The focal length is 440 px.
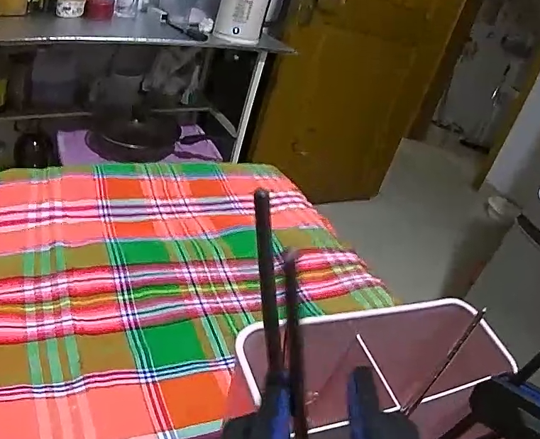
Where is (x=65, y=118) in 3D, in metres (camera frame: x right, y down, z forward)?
(-0.700, -0.356, 1.355)

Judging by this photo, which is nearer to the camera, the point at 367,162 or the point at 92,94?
the point at 92,94

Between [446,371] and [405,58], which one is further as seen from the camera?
[405,58]

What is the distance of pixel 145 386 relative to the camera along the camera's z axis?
11.45 inches

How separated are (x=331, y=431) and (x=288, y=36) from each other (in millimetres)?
1407

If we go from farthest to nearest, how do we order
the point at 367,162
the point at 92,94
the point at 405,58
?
the point at 367,162 > the point at 405,58 > the point at 92,94

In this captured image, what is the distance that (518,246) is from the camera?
996 mm

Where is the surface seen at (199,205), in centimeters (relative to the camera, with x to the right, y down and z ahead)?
(-8.4, -1.8, 51.7)

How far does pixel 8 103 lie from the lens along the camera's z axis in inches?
48.50

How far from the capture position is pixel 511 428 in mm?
124

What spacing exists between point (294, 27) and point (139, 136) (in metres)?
0.615

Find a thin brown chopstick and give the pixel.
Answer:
(454, 356)

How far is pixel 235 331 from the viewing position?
0.355 m

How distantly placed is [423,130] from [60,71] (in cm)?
274.7

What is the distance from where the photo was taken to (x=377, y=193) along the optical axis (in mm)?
2276

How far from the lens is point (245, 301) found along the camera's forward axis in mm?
387

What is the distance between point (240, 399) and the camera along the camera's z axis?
176mm

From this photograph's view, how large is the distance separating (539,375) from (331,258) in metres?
0.871
